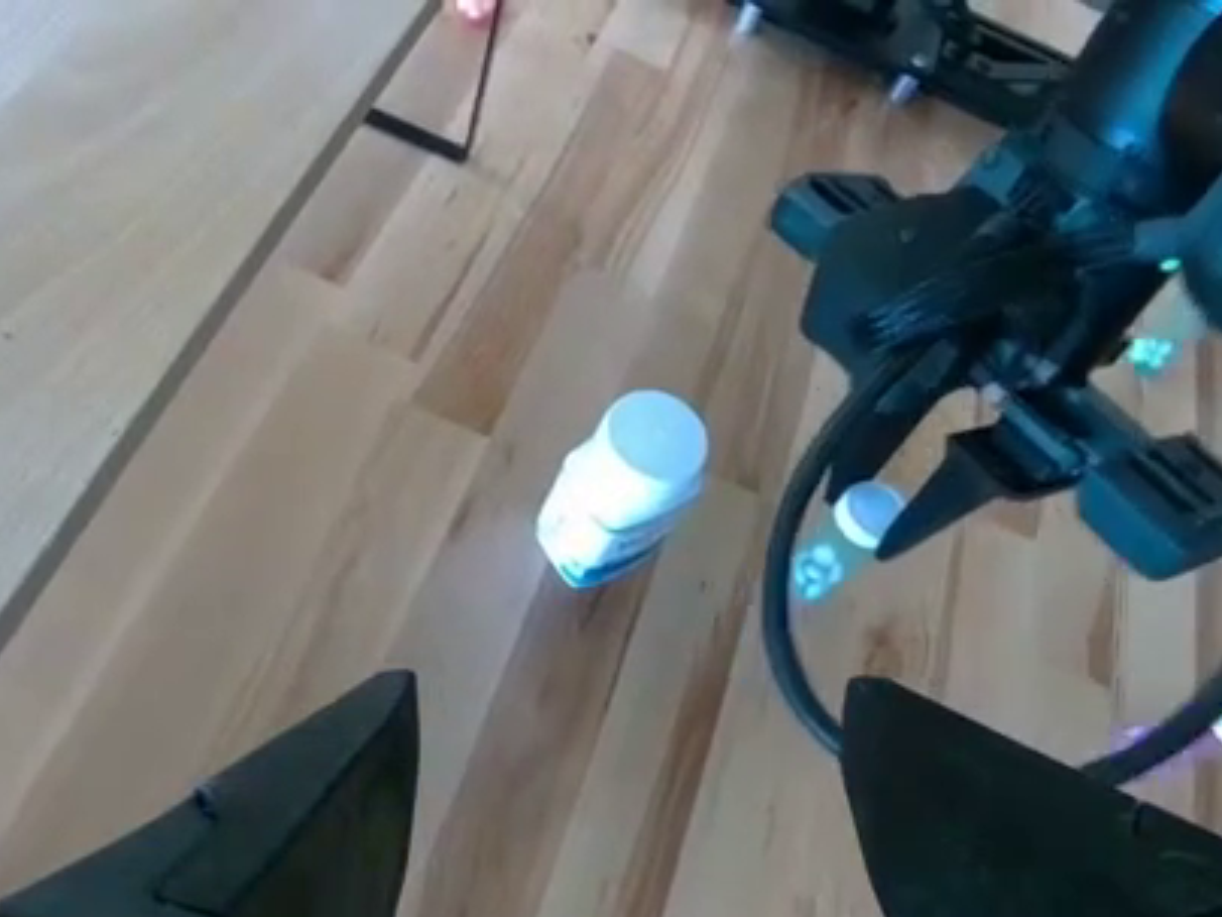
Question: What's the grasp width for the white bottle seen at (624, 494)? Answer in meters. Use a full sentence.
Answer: The width across the white bottle seen at (624, 494) works out to 0.045 meters.

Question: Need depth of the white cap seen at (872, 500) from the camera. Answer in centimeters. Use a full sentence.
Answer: The range from the camera to the white cap seen at (872, 500) is 35.8 centimeters.

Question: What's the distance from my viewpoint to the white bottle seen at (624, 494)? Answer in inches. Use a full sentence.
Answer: The distance from the camera to the white bottle seen at (624, 494) is 13.7 inches.

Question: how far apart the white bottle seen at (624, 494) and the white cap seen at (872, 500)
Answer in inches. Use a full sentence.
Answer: The 3D distance between the white bottle seen at (624, 494) and the white cap seen at (872, 500) comes to 3.6 inches.

